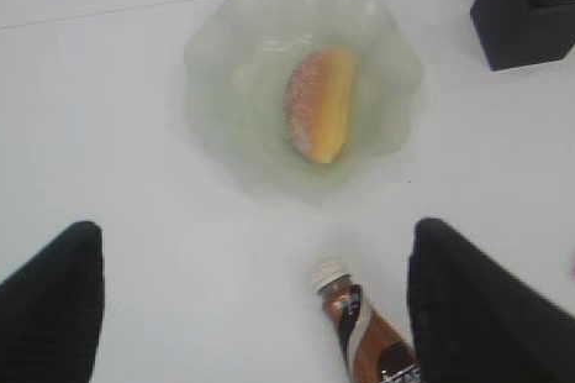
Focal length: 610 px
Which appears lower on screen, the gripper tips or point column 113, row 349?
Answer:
point column 113, row 349
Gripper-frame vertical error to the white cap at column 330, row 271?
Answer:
23.2 centimetres down
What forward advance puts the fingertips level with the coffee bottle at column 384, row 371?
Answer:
24.7 centimetres
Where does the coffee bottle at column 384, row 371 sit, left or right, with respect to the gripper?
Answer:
right
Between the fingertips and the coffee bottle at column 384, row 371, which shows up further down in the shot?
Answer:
the coffee bottle at column 384, row 371
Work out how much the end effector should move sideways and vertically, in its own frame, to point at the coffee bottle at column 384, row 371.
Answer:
9.8 centimetres right, 27.0 centimetres down
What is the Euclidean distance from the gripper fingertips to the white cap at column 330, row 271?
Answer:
39.5 centimetres
